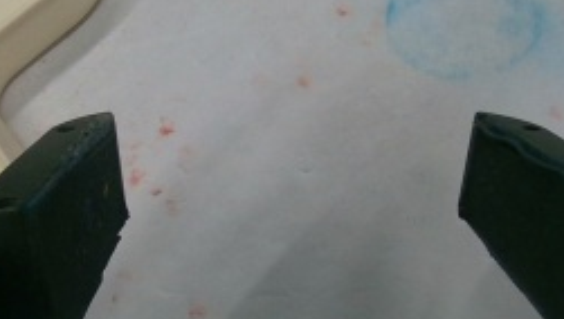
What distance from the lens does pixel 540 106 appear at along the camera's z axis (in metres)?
0.14

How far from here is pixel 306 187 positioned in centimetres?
13.7

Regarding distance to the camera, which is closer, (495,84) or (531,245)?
(531,245)

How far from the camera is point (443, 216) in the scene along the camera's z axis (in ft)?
0.41

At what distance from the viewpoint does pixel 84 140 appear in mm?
91

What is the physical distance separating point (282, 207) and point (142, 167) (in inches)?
1.85

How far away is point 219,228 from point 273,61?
2.25 inches

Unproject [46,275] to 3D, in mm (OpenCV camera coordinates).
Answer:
(-36, 18, 73)

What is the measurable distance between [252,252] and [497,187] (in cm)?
6.5

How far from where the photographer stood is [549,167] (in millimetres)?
80

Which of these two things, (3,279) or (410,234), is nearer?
(3,279)

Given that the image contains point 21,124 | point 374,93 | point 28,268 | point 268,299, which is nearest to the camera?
point 28,268

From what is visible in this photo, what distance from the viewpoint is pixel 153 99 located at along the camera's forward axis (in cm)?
16.1

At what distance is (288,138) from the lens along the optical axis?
0.14 metres

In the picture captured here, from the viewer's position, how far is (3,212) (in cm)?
6.8

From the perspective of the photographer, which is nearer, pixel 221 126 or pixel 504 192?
pixel 504 192

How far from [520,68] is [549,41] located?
0.041 feet

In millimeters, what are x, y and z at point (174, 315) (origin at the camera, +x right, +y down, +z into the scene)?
(-29, 42, 128)

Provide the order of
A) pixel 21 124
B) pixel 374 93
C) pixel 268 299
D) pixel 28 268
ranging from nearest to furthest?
pixel 28 268 < pixel 268 299 < pixel 374 93 < pixel 21 124

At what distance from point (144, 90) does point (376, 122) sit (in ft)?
0.25

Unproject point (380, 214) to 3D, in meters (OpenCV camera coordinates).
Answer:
(0.026, 0.015, 0.130)

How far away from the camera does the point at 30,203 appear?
0.07 metres
